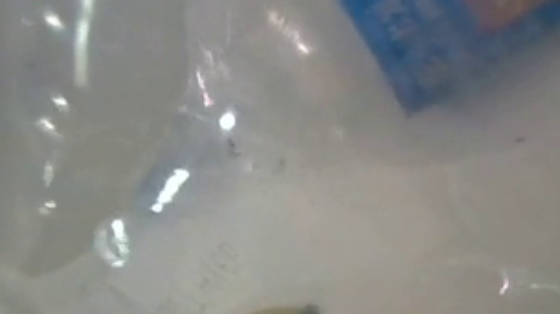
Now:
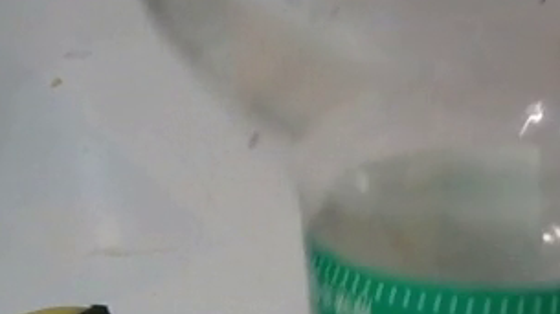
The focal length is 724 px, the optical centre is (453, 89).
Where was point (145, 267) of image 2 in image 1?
out of view
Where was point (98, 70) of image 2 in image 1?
out of view
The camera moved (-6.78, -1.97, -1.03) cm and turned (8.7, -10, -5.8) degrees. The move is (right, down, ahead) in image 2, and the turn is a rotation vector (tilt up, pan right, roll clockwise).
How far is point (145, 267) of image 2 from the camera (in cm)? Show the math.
Same point in image 1: out of view, so can't triangulate
Depth by eye ≈ 26.2 cm
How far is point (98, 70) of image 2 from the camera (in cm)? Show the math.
Same point in image 1: out of view, so can't triangulate
Depth by eye ≈ 31.8 cm
